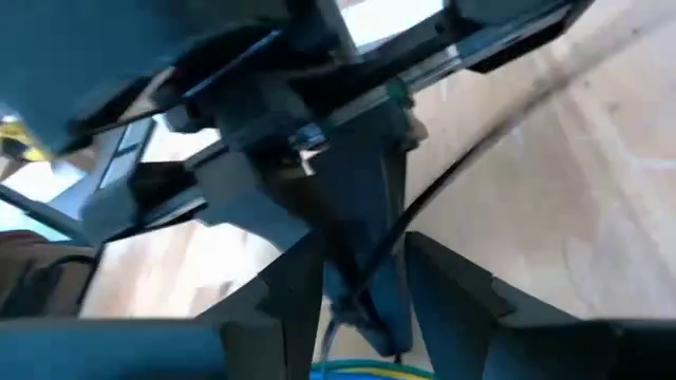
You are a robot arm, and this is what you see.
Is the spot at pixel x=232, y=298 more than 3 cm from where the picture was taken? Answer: Yes.
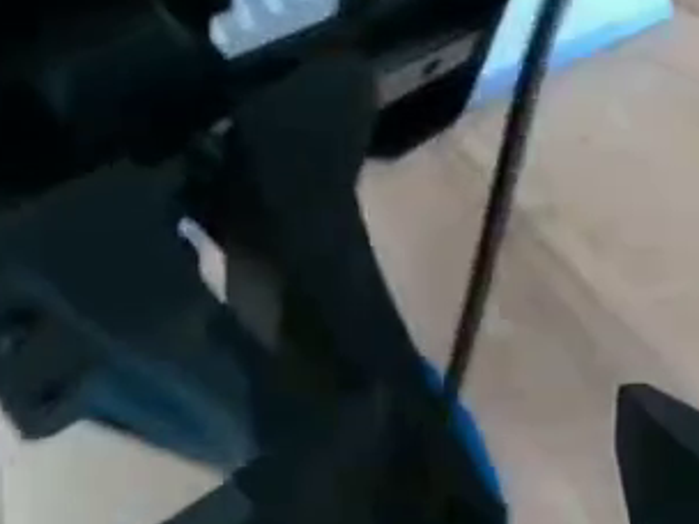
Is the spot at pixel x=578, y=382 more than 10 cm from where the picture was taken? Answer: Yes.
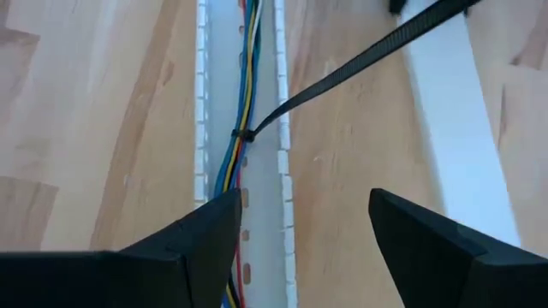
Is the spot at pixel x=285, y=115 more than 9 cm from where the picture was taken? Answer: Yes.
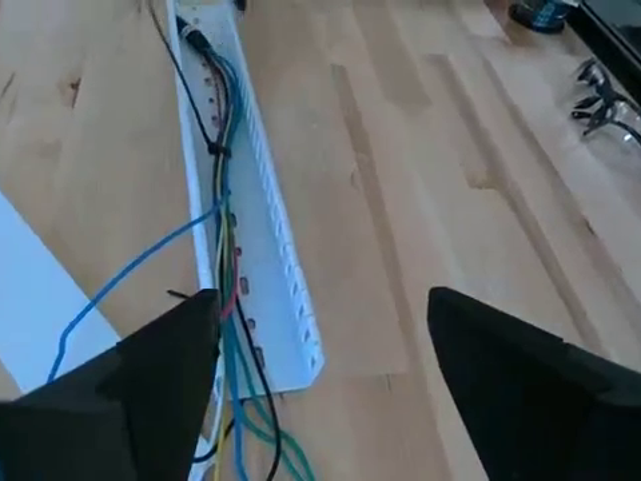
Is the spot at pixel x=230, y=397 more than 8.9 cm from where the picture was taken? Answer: Yes.
